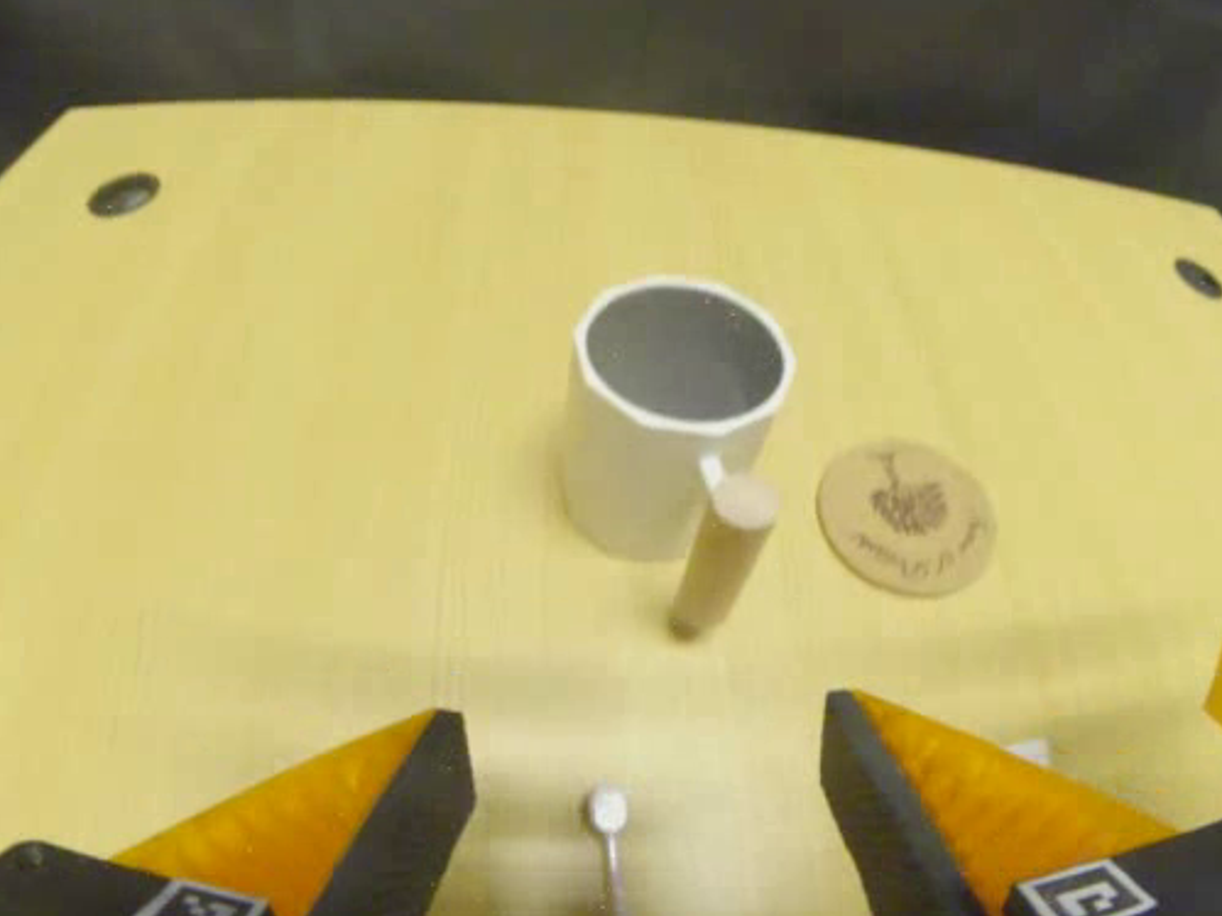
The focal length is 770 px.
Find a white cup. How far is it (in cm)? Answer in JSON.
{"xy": [677, 346], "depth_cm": 33.2}
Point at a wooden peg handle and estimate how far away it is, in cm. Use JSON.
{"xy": [743, 505], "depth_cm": 23.3}
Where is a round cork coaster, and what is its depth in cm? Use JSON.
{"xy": [907, 518], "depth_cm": 34.9}
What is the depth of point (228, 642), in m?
0.27
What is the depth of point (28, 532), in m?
0.29
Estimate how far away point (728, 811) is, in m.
0.24
